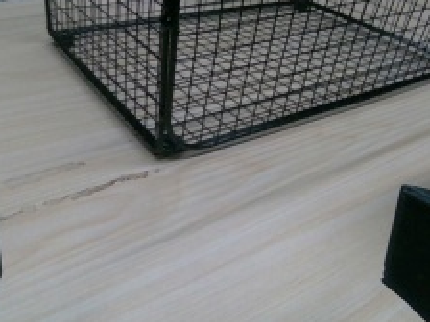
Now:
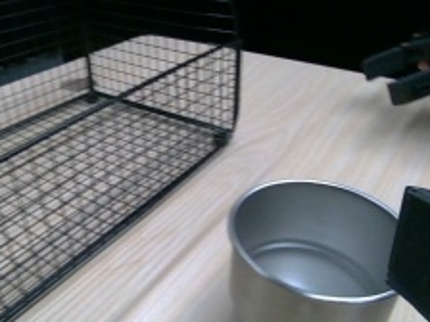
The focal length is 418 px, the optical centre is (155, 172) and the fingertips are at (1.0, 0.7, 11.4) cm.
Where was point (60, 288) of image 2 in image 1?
[277, 134]
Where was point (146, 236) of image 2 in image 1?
[360, 121]
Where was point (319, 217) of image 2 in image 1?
out of view
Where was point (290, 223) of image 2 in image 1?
out of view
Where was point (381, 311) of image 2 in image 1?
out of view
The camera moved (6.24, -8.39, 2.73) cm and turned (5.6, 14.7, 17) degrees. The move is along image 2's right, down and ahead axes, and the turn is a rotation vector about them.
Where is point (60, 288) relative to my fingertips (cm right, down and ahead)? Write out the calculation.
Match in image 1: (277, 134)
Lens distortion: small
With the camera's turn undone = (277, 134) rotated by (-5.6, -14.7, -17) degrees = (158, 158)
Parallax in y = 158 - 288 = -130 px
Pixels from centre = 158 - 172 = -14 px
Depth = (focal length * move down - pixels from centre * move ahead) / parallax = (418 * (-8.39) - (-14) * 2.73) / (-130) = (-3507.02 - (-38.22)) / (-130) = -3468.8 / (-130) = 26.7 cm
Right of the camera = (x - centre x) * depth / focal length = (60 - 155) * 26.7 / 418 = -6.1 cm
Down from the camera = (y - centre y) * depth / focal length = (288 - 172) * 26.7 / 418 = 7.4 cm
Offset = (right, down, depth) - fingertips = (-6.1, 7.4, 26.7) - (1.0, 0.7, 11.4) = (-7.1, 6.7, 15.3) cm
Between the fingers? no
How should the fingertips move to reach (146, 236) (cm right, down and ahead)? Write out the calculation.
Match in image 1: (360, 121)
Lens distortion: small
With the camera's turn undone = (360, 121) rotated by (-5.6, -14.7, -17) degrees = (224, 127)
Parallax in y = 127 - 236 = -109 px
Pixels from centre = 127 - 172 = -45 px
Depth = (focal length * move down - pixels from centre * move ahead) / parallax = (418 * (-8.39) - (-45) * 2.73) / (-109) = (-3507.02 - (-122.85)) / (-109) = -3384.17 / (-109) = 31.0 cm
Right of the camera = (x - centre x) * depth / focal length = (146 - 155) * 31.0 / 418 = -0.7 cm
Down from the camera = (y - centre y) * depth / focal length = (236 - 172) * 31.0 / 418 = 4.7 cm
Offset = (right, down, depth) - fingertips = (-0.7, 4.7, 31.0) - (1.0, 0.7, 11.4) = (-1.7, 4.0, 19.6) cm
Between the fingers? no
